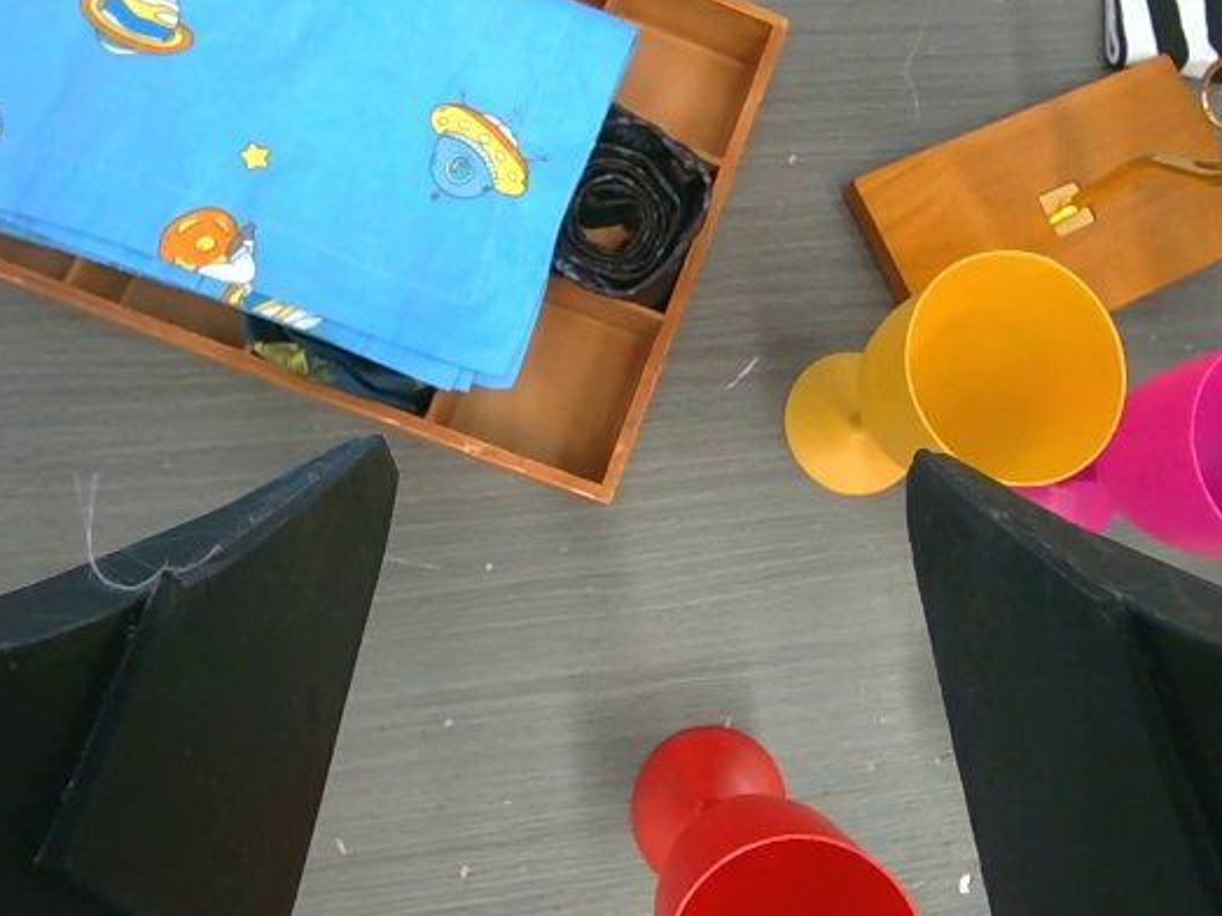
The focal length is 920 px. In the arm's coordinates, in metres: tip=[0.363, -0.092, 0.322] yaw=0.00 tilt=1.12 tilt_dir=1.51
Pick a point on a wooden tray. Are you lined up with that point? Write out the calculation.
Wooden tray: pixel (564, 426)
Going straight down, the gripper lands at: (581, 540)
Gap right in the picture ≈ -0.010 m
Gap up in the picture ≈ 0.055 m
Picture right, in the arm's axes = (cos(yaw), sin(yaw)) = (cos(0.00), sin(0.00)) = (1.000, 0.000)
Picture up, in the arm's axes = (-sin(yaw), cos(yaw)) = (0.000, 1.000)
Move = gap right · picture right + gap up · picture up = -0.010 · (1.000, 0.000) + 0.055 · (0.000, 1.000) = (-0.010, 0.055) m
New position = tip + move = (0.363, -0.092) + (-0.010, 0.055) = (0.353, -0.037) m
Length of the move = √((-0.010)² + 0.055²) = 0.056 m
Lined up (within 0.02 m)? 0.056 ≥ 0.02, so no
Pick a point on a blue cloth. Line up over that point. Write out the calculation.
Blue cloth: pixel (248, 99)
Going straight down, the gripper lands at: (581, 540)
Gap right in the picture ≈ -0.153 m
Gap up in the picture ≈ 0.184 m
Picture right, in the arm's axes = (cos(yaw), sin(yaw)) = (cos(0.00), sin(0.00)) = (1.000, 0.000)
Picture up, in the arm's axes = (-sin(yaw), cos(yaw)) = (0.000, 1.000)
Move = gap right · picture right + gap up · picture up = -0.153 · (1.000, 0.000) + 0.184 · (0.000, 1.000) = (-0.153, 0.184) m
New position = tip + move = (0.363, -0.092) + (-0.153, 0.184) = (0.210, 0.092) m
Length of the move = √((-0.153)² + 0.184²) = 0.239 m
Already lined up (within 0.02 m)? 0.239 ≥ 0.02, so no
